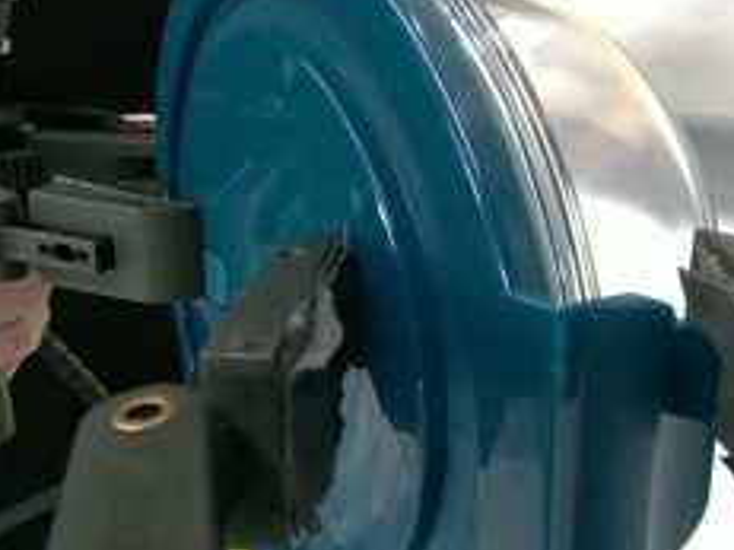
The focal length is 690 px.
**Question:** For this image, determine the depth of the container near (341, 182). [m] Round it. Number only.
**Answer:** 0.10

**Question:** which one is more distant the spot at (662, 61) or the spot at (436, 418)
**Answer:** spot at (662, 61)

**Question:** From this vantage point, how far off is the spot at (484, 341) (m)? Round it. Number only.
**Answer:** 0.07

